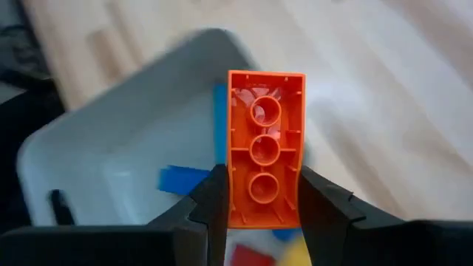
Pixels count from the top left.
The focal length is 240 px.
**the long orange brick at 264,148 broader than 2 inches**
no

